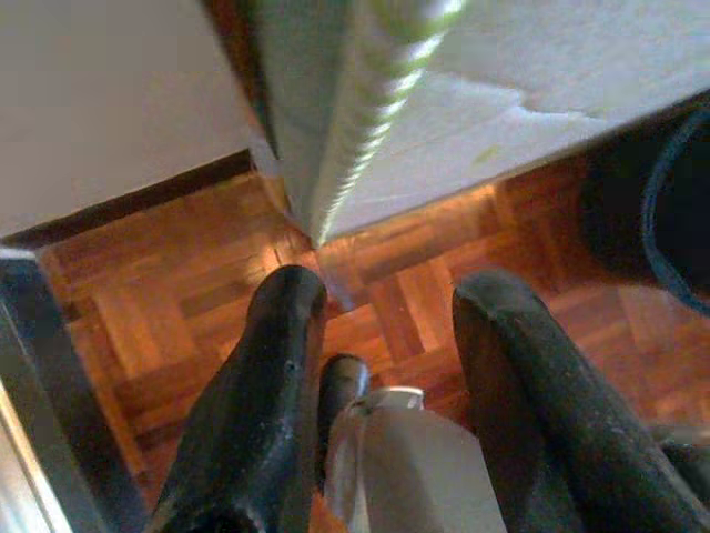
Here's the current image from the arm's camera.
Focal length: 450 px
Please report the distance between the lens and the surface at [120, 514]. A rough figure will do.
roughly 0.56 m
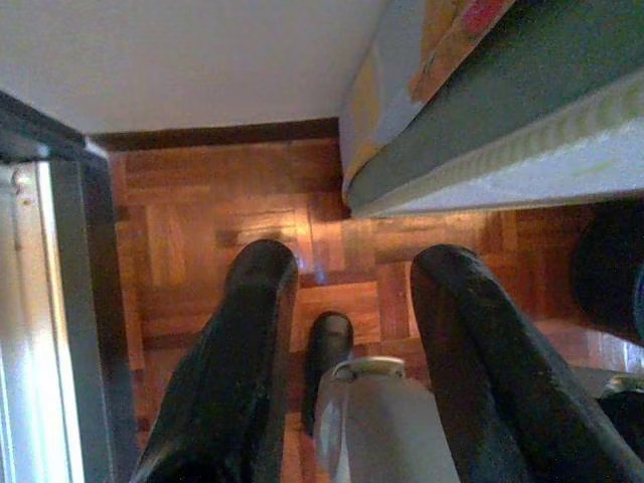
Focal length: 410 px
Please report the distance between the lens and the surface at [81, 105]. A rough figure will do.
roughly 0.44 m
